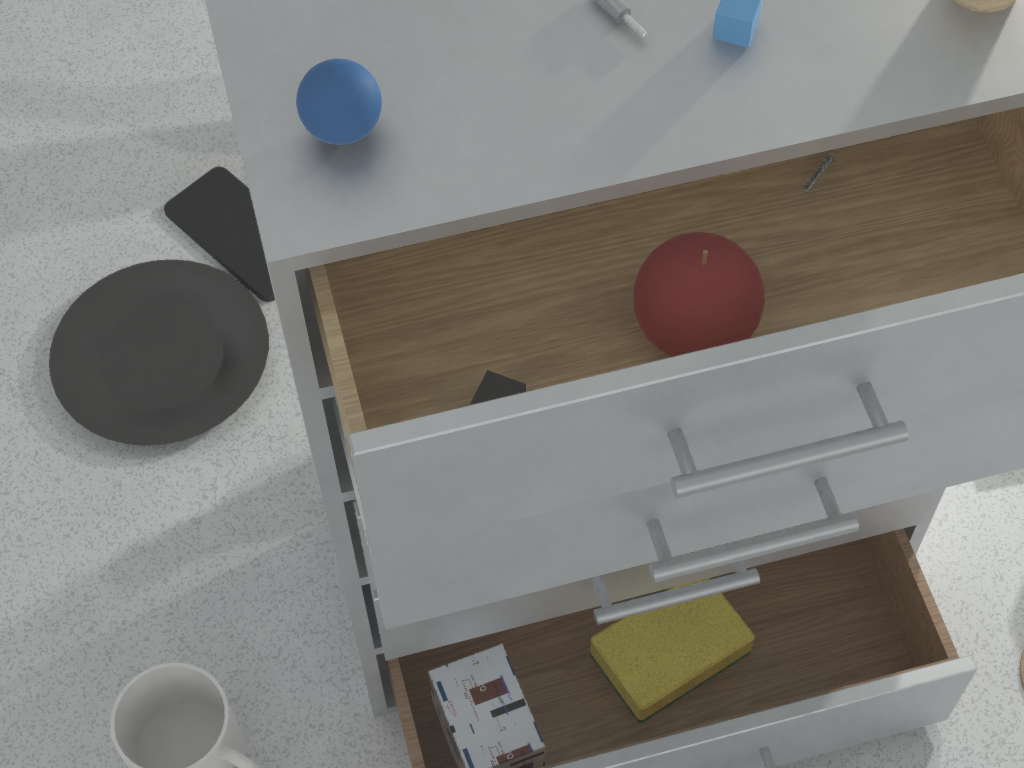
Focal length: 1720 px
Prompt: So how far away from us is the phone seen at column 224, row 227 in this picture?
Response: about 163.1 cm

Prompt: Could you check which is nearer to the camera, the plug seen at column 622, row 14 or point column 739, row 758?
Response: the plug seen at column 622, row 14

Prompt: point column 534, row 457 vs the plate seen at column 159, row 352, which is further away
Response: the plate seen at column 159, row 352

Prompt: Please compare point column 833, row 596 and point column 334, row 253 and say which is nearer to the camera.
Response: point column 334, row 253

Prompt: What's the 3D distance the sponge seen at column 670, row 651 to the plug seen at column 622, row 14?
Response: about 61.5 cm

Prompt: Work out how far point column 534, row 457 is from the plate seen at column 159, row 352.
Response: about 79.4 cm

